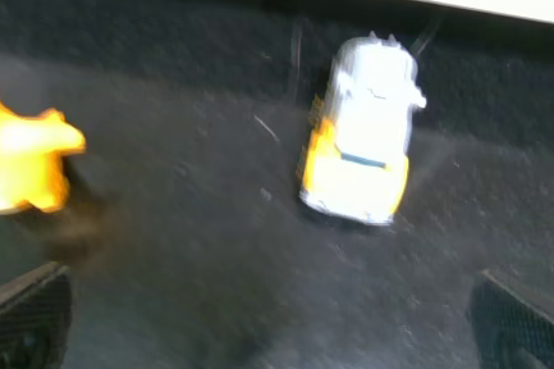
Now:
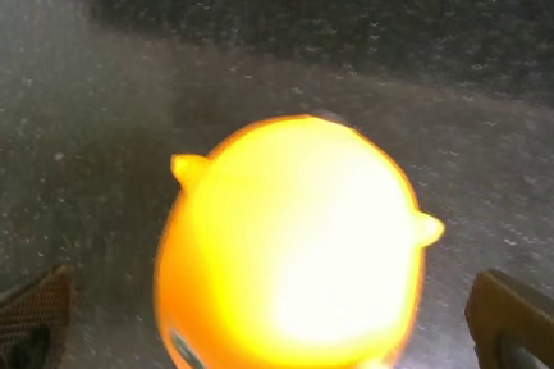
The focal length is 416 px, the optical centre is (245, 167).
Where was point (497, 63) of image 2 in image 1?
[194, 65]
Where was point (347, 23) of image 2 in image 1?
[101, 39]
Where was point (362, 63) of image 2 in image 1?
[105, 64]
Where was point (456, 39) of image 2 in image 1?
[171, 50]
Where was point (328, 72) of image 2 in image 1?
[80, 69]
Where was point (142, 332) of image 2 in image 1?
out of view
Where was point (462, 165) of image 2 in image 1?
[156, 128]
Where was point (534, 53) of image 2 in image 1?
[219, 60]
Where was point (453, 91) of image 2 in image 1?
[161, 82]
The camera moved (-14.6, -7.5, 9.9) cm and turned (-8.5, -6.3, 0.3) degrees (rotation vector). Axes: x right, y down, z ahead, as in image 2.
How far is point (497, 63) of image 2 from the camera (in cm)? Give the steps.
Match in image 1: (194, 65)
Lens distortion: small
Without the rotation = (194, 65) rotated by (8.5, 6.3, -0.3) degrees = (238, -2)
Disparity in x = 238 − 497 = -259 px
Pixels from centre = 238 − 245 = -7 px
Depth = (focal length × move right − pixels from centre × move ahead) / disparity = (416 × (-14.6) − (-7) × 9.9) / (-259) = (-6073.6 − (-69.3)) / (-259) = -6004.3 / (-259) = 23.2 cm
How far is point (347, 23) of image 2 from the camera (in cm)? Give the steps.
Match in image 1: (101, 39)
Lens distortion: small
Without the rotation = (101, 39) rotated by (8.5, 6.3, -0.3) degrees = (143, -26)
Disparity in x = 143 − 347 = -204 px
Pixels from centre = 143 − 245 = -102 px
Depth = (focal length × move right − pixels from centre × move ahead) / disparity = (416 × (-14.6) − (-102) × 9.9) / (-204) = (-6073.6 − (-1009.8)) / (-204) = -5063.8 / (-204) = 24.8 cm
